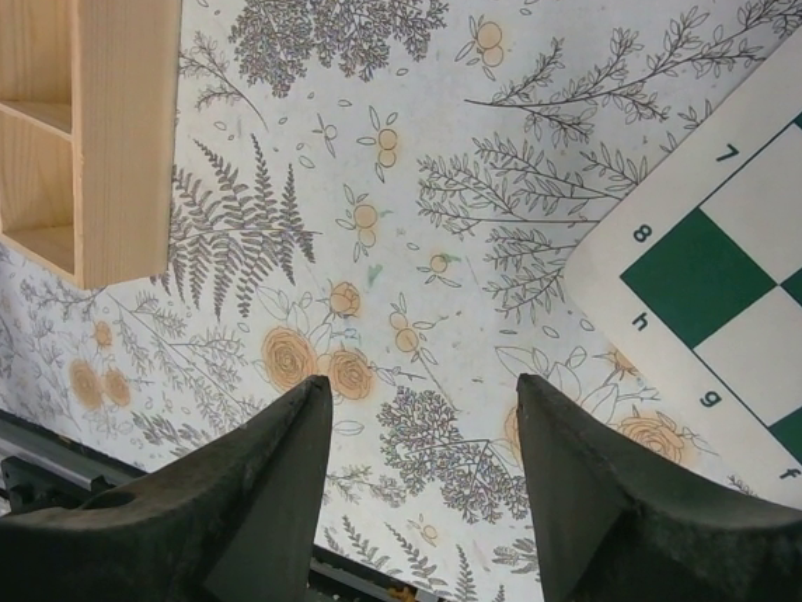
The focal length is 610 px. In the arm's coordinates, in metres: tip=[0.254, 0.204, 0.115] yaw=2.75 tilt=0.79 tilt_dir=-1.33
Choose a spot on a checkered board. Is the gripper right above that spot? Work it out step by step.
Checkered board: at (790, 278)
Going straight down, the gripper lands at: (568, 296)
Offset right in the picture ~ 0.075 m
Offset up in the picture ~ 0.015 m
Picture right, in the arm's axes = (cos(yaw), sin(yaw)) = (cos(2.75), sin(2.75)) = (-0.924, 0.382)
Picture up, in the arm's axes = (-sin(yaw), cos(yaw)) = (-0.382, -0.924)
Move = offset right * picture right + offset up * picture up = 0.075 * (-0.924, 0.382) + 0.015 * (-0.382, -0.924) = (-0.075, 0.015) m
Goal = tip + move = (0.254, 0.204) + (-0.075, 0.015) = (0.179, 0.219) m
Length of the move = sqrt((-0.075)**2 + 0.015**2) = 0.076 m
Lined up (within 0.02 m)? 0.076 >= 0.02, so no
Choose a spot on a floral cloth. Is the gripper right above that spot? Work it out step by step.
Floral cloth: at (431, 114)
Going straight down, the gripper lands at: (568, 296)
Offset right in the picture ~ -0.062 m
Offset up in the picture ~ 0.071 m
Picture right, in the arm's axes = (cos(yaw), sin(yaw)) = (cos(2.75), sin(2.75)) = (-0.924, 0.382)
Picture up, in the arm's axes = (-sin(yaw), cos(yaw)) = (-0.382, -0.924)
Move = offset right * picture right + offset up * picture up = -0.062 * (-0.924, 0.382) + 0.071 * (-0.382, -0.924) = (0.030, -0.089) m
Goal = tip + move = (0.254, 0.204) + (0.030, -0.089) = (0.284, 0.115) m
Length of the move = sqrt(0.030**2 + (-0.089)**2) = 0.094 m
Lined up (within 0.02 m)? 0.094 >= 0.02, so no
